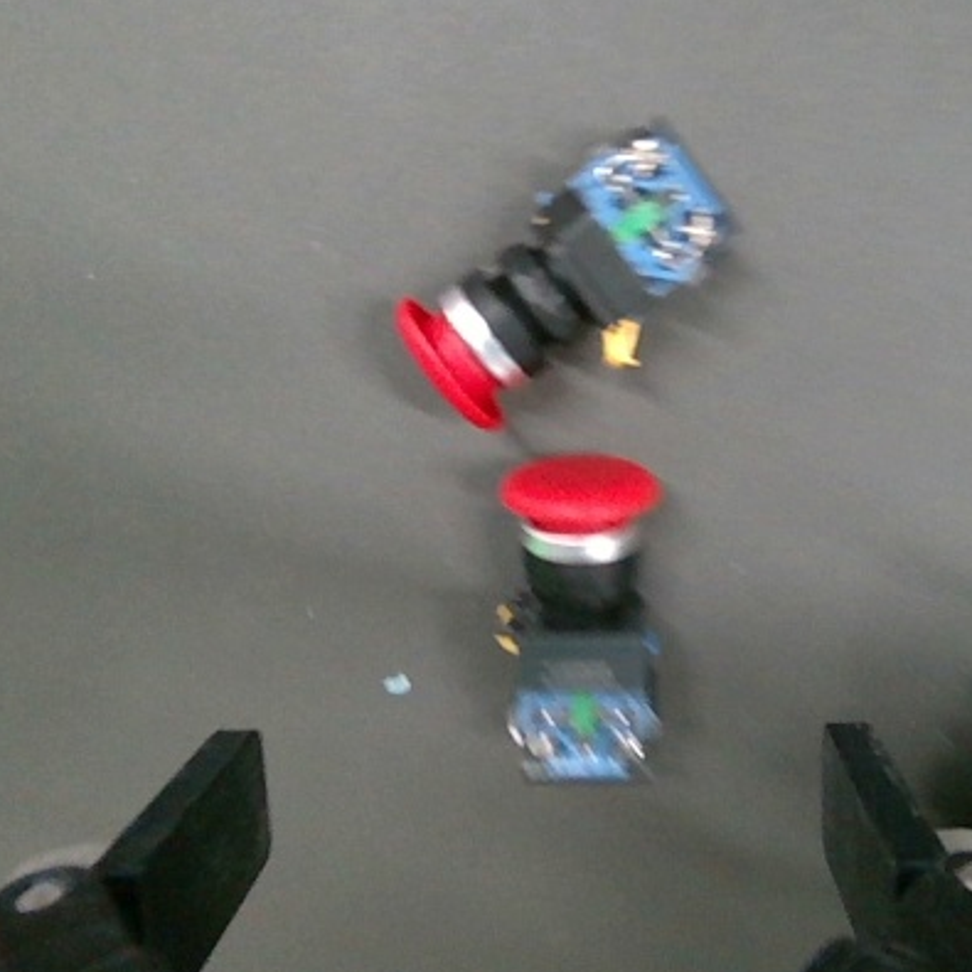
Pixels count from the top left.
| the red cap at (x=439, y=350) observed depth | 219 mm. |
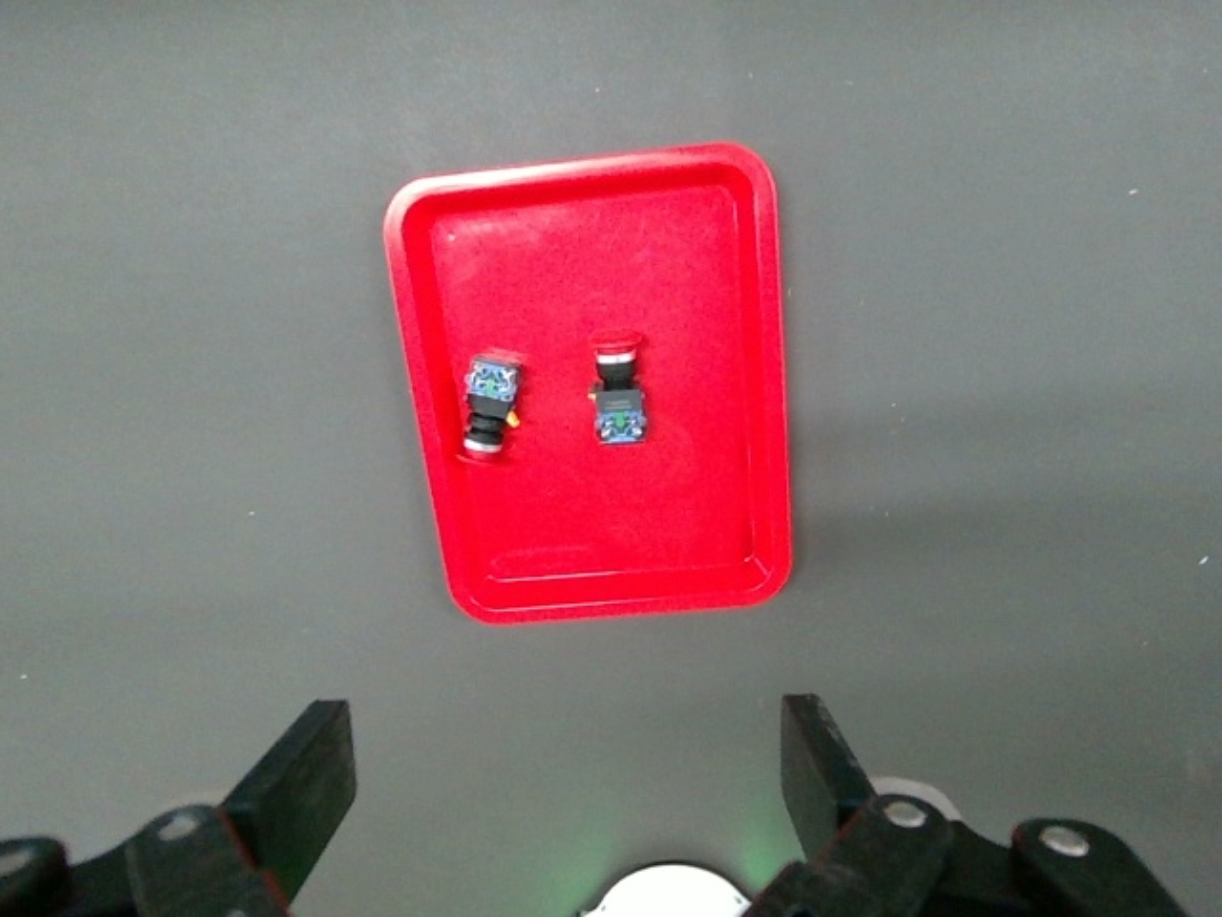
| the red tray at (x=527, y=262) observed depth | 530 mm. |
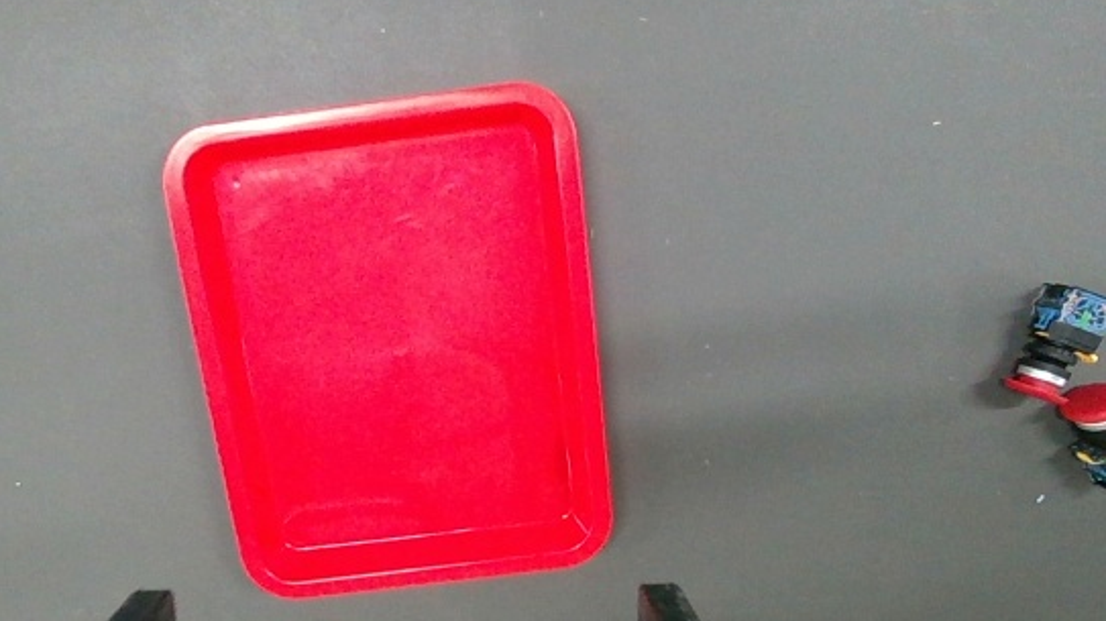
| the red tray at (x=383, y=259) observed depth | 540 mm. |
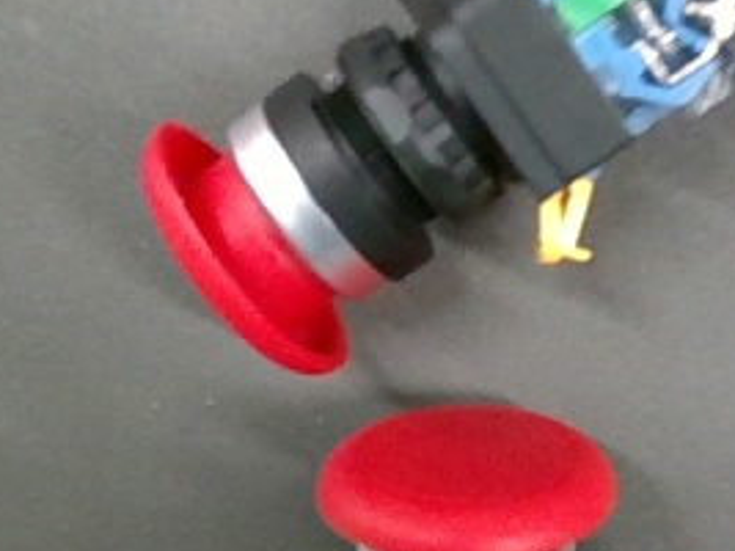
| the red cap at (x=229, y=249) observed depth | 127 mm. |
